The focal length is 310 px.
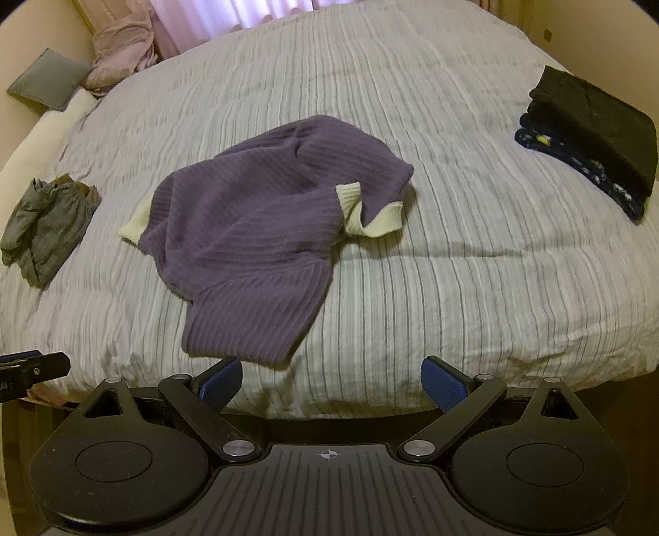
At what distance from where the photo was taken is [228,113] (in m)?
0.679

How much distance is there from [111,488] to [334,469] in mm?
45

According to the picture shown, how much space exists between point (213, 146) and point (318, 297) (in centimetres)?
47.8

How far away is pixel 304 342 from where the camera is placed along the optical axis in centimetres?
39.0

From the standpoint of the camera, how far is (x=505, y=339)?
0.350m

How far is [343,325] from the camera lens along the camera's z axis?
1.274ft

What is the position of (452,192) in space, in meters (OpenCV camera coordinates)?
(0.196, -0.148, 0.449)

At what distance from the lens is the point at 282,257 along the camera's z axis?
0.418 meters

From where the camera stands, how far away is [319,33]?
81.2cm

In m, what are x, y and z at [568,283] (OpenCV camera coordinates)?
(0.353, -0.002, 0.355)

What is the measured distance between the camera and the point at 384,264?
16.36 inches

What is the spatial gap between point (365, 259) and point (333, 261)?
0.151 ft

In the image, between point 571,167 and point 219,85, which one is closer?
point 571,167

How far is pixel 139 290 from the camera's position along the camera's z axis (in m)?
0.491

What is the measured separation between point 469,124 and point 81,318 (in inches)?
36.54
